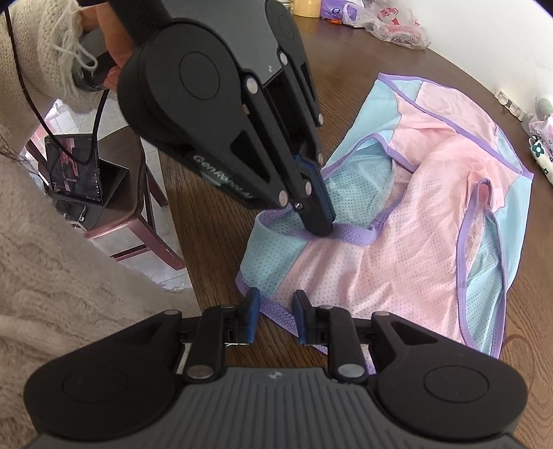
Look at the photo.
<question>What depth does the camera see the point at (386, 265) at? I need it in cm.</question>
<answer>roughly 18.0 cm</answer>
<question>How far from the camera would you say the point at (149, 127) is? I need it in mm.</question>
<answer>roughly 64 mm</answer>
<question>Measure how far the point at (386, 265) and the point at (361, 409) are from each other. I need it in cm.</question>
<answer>roughly 15.5 cm</answer>
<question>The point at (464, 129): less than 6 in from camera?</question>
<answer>no</answer>
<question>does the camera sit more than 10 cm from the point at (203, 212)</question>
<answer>yes</answer>
